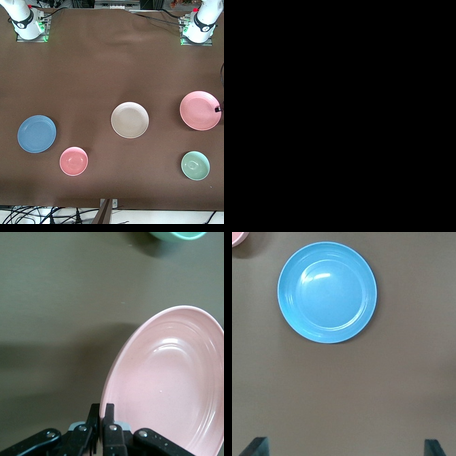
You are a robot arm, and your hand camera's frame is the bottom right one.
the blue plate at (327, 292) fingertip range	42.3 cm
